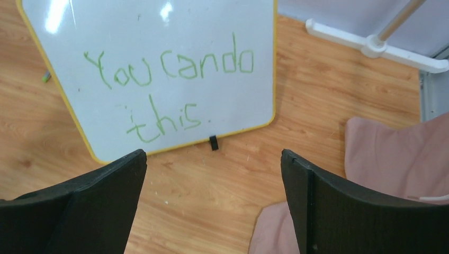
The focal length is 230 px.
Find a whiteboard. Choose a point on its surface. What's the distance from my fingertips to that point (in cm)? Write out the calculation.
Where the fingertips would meet: at (213, 155), depth: about 14.9 cm
Whiteboard: at (161, 64), depth: about 35.4 cm
Forward = object depth - fingertip depth = 35.4 - 14.9 = 20.5 cm
Right of the fingertips: about -8.9 cm
Down from the fingertips: about -11.4 cm
Total distance = sqrt(forward^2 + right^2 + down^2) = sqrt(20.5^2 + (-8.9)^2 + (-11.4)^2) = 25.1 cm
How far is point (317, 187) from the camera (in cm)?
9.4
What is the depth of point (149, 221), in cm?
39.9
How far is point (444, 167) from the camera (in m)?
0.322
